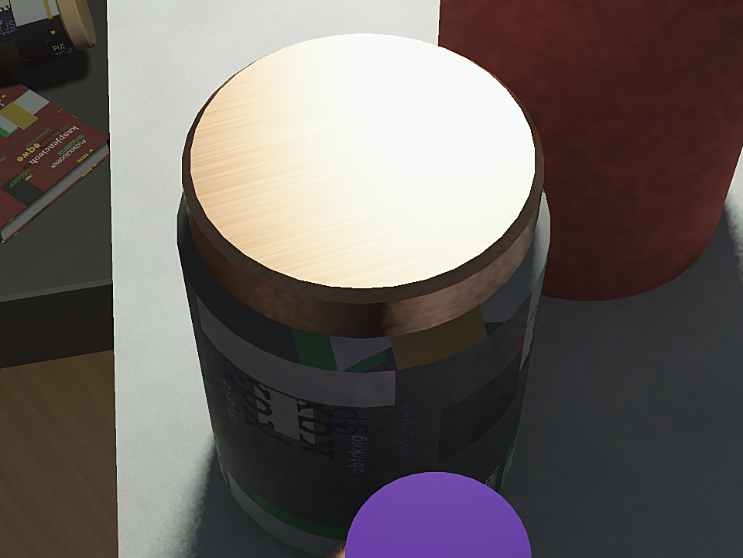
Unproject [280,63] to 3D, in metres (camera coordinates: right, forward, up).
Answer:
(-0.019, 0.273, 0.045)

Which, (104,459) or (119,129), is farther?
(104,459)

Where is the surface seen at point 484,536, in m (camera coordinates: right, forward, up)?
(0.018, 0.212, -0.042)

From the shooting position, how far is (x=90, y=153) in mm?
1029

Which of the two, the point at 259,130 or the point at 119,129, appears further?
the point at 119,129

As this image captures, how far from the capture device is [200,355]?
28.8cm

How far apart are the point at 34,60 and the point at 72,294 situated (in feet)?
0.830

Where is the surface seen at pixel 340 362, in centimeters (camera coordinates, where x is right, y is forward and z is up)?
(-0.6, 25.0, -1.6)

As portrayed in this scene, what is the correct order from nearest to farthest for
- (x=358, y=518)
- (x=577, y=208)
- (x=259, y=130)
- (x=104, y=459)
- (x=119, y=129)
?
(x=358, y=518)
(x=259, y=130)
(x=577, y=208)
(x=119, y=129)
(x=104, y=459)

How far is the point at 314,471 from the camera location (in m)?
0.284

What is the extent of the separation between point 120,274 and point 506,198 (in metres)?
0.162

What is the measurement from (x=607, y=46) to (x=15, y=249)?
2.518 ft

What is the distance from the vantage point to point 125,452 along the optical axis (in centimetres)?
34.3

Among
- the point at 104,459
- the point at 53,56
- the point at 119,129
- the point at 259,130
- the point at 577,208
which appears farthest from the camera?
the point at 53,56

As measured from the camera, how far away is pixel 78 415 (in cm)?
90.7

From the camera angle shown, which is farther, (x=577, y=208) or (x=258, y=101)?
(x=577, y=208)

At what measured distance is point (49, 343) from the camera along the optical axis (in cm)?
91.9

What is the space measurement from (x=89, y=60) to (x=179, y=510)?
2.770ft

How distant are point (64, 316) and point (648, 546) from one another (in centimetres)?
63.9

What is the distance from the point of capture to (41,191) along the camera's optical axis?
1004 millimetres

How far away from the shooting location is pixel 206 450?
0.343m

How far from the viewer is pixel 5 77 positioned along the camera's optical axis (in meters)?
1.080

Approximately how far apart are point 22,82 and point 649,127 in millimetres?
873
